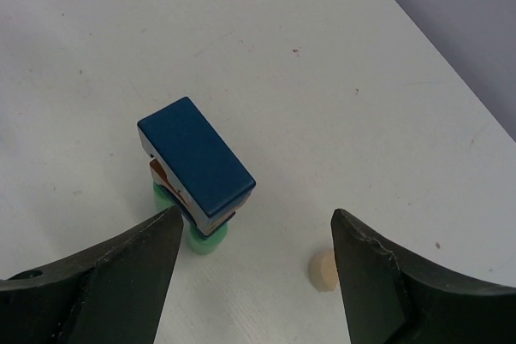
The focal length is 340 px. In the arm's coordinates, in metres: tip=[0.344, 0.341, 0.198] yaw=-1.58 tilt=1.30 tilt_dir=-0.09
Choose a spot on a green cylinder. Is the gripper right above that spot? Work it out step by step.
Green cylinder: pixel (205, 241)
Spot straight below the gripper: (211, 269)
Error right in the image ≈ -0.011 m
Error up in the image ≈ 0.012 m
Image right, in the arm's axes = (cos(yaw), sin(yaw)) = (cos(-1.58), sin(-1.58)) = (-0.009, -1.000)
Image up, in the arm's axes = (-sin(yaw), cos(yaw)) = (1.000, -0.009)
Move = error right · image right + error up · image up = -0.011 · (-0.009, -1.000) + 0.012 · (1.000, -0.009) = (0.012, 0.011) m
Goal = tip + move = (0.344, 0.341) + (0.012, 0.011) = (0.356, 0.352) m
Distance to move = √(0.012² + 0.011²) = 0.016 m
Lined up (within 0.02 m)? 0.016 < 0.02, so yes
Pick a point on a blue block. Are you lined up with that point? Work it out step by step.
Blue block: pixel (197, 156)
Spot straight below the gripper: (211, 269)
Error right in the image ≈ -0.027 m
Error up in the image ≈ 0.031 m
Image right, in the arm's axes = (cos(yaw), sin(yaw)) = (cos(-1.58), sin(-1.58)) = (-0.009, -1.000)
Image up, in the arm's axes = (-sin(yaw), cos(yaw)) = (1.000, -0.009)
Move = error right · image right + error up · image up = -0.027 · (-0.009, -1.000) + 0.031 · (1.000, -0.009) = (0.031, 0.027) m
Goal = tip + move = (0.344, 0.341) + (0.031, 0.027) = (0.375, 0.368) m
Distance to move = √(0.031² + 0.027²) = 0.041 m
Lined up (within 0.02 m)? 0.041 ≥ 0.02, so no
